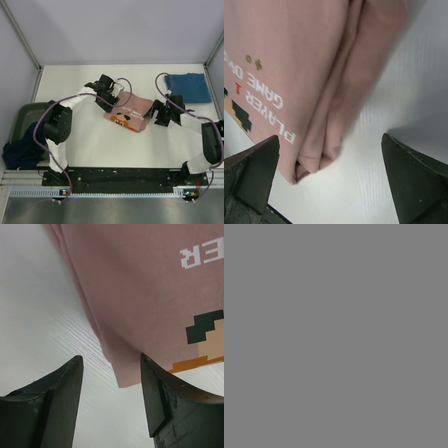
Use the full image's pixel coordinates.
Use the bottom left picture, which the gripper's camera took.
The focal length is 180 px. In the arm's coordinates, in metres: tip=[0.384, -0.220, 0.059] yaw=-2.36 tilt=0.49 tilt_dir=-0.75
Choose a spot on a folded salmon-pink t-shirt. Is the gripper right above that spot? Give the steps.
Folded salmon-pink t-shirt: pixel (144, 294)
Where the gripper would land: (111, 349)
Error right in the image ≈ 0.027 m
Error up in the image ≈ 0.050 m
Image right, in the arm's axes = (cos(yaw), sin(yaw)) = (cos(-2.36), sin(-2.36)) = (-0.710, -0.704)
Image up, in the arm's axes = (-sin(yaw), cos(yaw)) = (0.704, -0.710)
Move = error right · image right + error up · image up = 0.027 · (-0.710, -0.704) + 0.050 · (0.704, -0.710) = (0.016, -0.055) m
New position = tip + move = (0.384, -0.220) + (0.016, -0.055) = (0.400, -0.275) m
Length of the move = √(0.016² + (-0.055)²) = 0.057 m
Lined up (within 0.02 m)? 0.057 ≥ 0.02, so no
